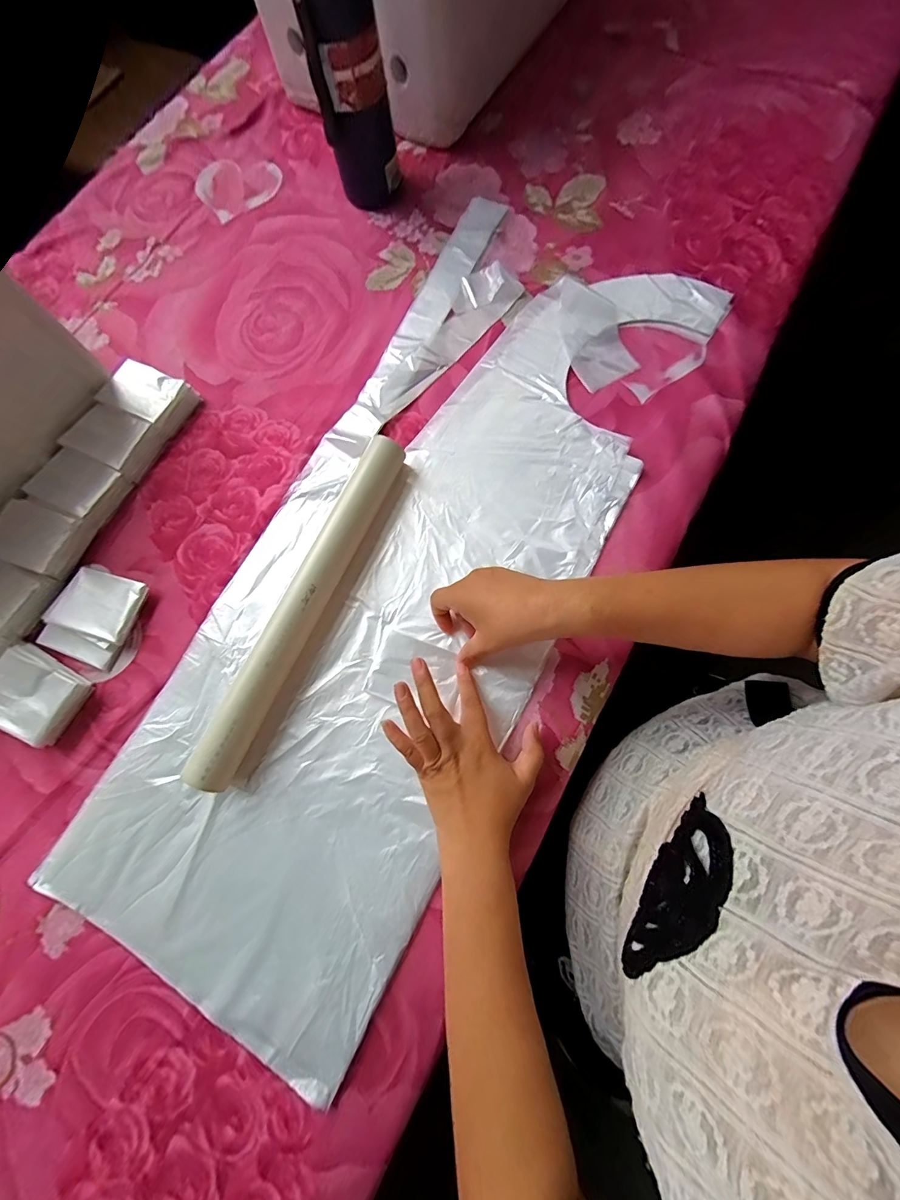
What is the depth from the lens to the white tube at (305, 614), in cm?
40.1
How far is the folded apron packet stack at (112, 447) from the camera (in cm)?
47.7
